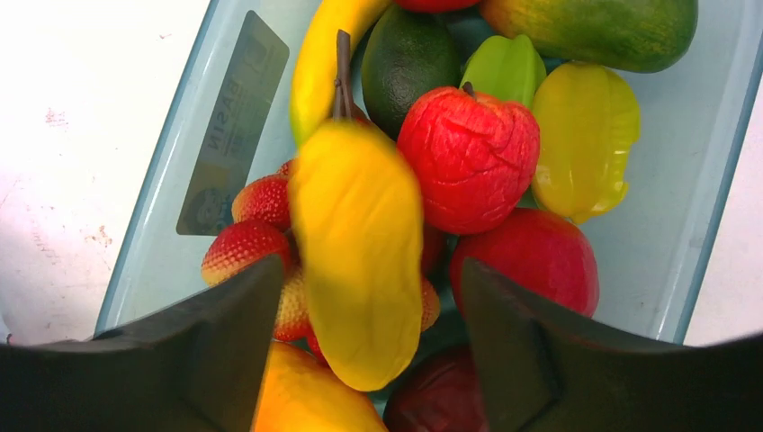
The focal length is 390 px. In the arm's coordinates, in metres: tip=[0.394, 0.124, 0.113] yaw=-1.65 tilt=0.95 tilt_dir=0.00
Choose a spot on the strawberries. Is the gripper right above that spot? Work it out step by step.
Strawberries: at (261, 202)
Spot straight below the gripper: (372, 262)
Gap right in the image ≈ -0.057 m
Gap up in the image ≈ 0.028 m
Image right, in the arm's axes = (cos(yaw), sin(yaw)) = (cos(-1.65), sin(-1.65)) = (-0.079, -0.997)
Image up, in the arm's axes = (-sin(yaw), cos(yaw)) = (0.997, -0.079)
Move = gap right × image right + gap up × image up = -0.057 × (-0.079, -0.997) + 0.028 × (0.997, -0.079) = (0.032, 0.055) m
Target = tip + move = (0.394, 0.124) + (0.032, 0.055) = (0.426, 0.179) m
Length of the move = √(0.032² + 0.055²) = 0.064 m
Lined up (within 0.02 m)? 0.064 ≥ 0.02, so no
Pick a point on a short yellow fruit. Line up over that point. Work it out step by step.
Short yellow fruit: at (360, 261)
Spot straight below the gripper: (372, 262)
Gap right in the image ≈ -0.005 m
Gap up in the image ≈ 0.001 m
Image right, in the arm's axes = (cos(yaw), sin(yaw)) = (cos(-1.65), sin(-1.65)) = (-0.079, -0.997)
Image up, in the arm's axes = (-sin(yaw), cos(yaw)) = (0.997, -0.079)
Move = gap right × image right + gap up × image up = -0.005 × (-0.079, -0.997) + 0.001 × (0.997, -0.079) = (0.001, 0.005) m
Target = tip + move = (0.394, 0.124) + (0.001, 0.005) = (0.395, 0.129) m
Length of the move = √(0.001² + 0.005²) = 0.005 m
Lined up already (within 0.02 m)? 0.005 < 0.02, so yes
